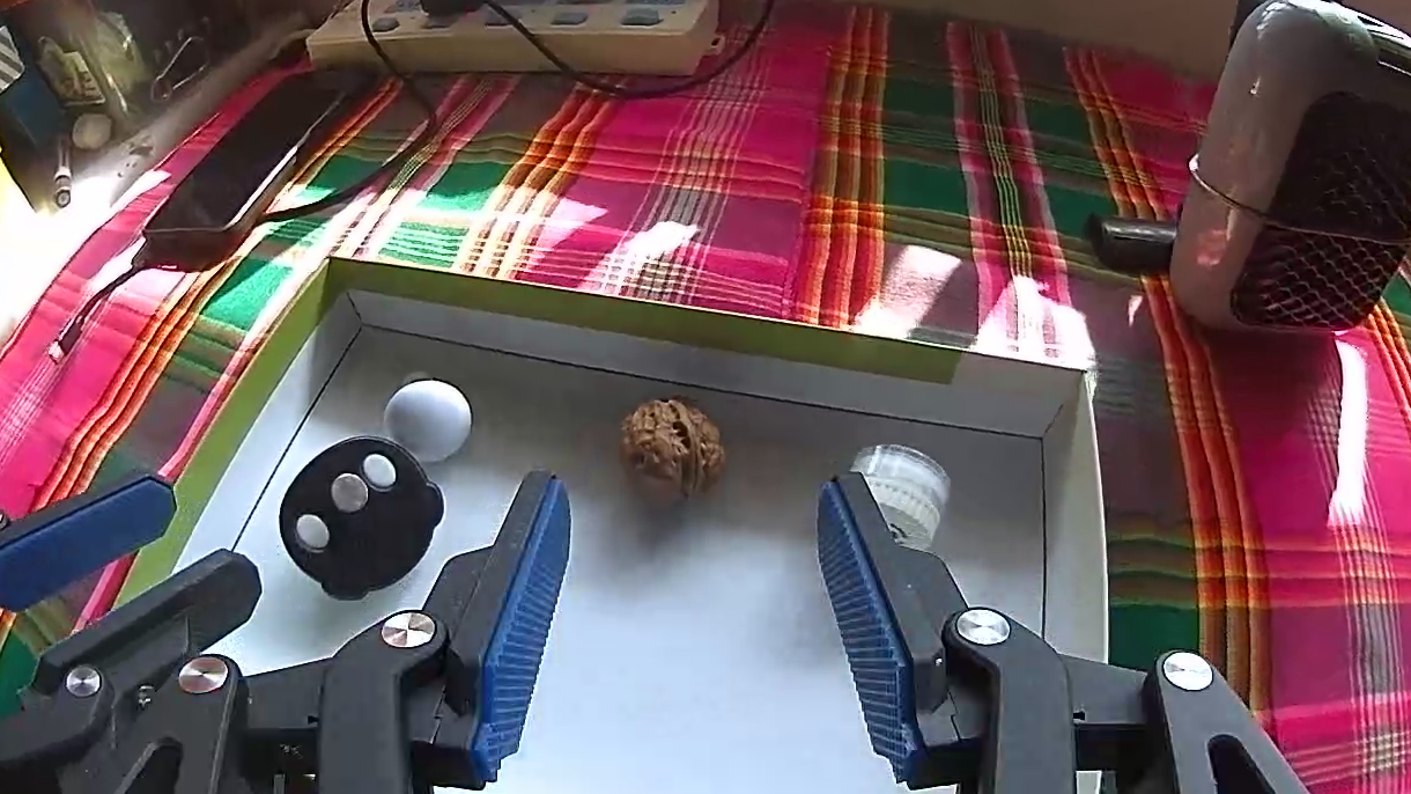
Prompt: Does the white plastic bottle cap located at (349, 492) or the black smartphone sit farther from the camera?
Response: Probably the black smartphone.

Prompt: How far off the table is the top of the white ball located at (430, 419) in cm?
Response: It reaches 2.7 centimetres.

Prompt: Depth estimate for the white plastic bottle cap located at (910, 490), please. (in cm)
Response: 16.5 centimetres, roughly.

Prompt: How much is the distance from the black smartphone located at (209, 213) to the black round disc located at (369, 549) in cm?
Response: It's about 21.3 centimetres.

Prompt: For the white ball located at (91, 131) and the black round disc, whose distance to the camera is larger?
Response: Farther: the white ball

